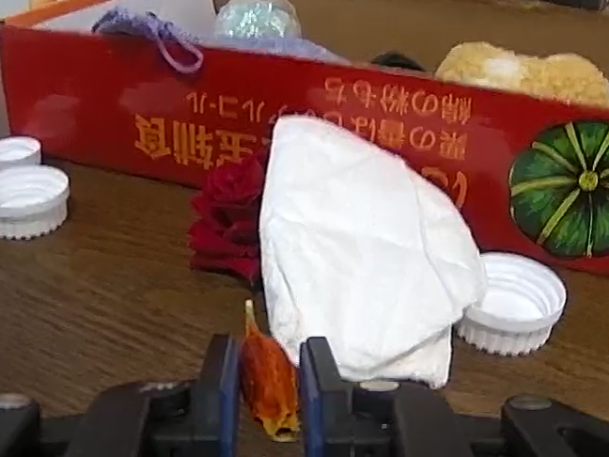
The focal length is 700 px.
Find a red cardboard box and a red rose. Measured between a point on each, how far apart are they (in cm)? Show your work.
Red cardboard box: at (361, 126), depth ≈ 27.8 cm
Red rose: at (229, 215), depth ≈ 26.2 cm
Gap across the image ≈ 6.2 cm
Depth gap = 27.8 - 26.2 = 1.6 cm
Distance = √(gap across the image² + depth gap²) = √(6.2² + 1.6²) = 6.4 cm
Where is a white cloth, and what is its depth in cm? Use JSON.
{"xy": [361, 253], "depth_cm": 21.7}
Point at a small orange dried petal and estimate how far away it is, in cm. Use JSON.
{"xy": [272, 380], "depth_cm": 13.8}
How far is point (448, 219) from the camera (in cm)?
23.8
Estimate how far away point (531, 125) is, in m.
0.249
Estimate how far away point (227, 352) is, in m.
0.120
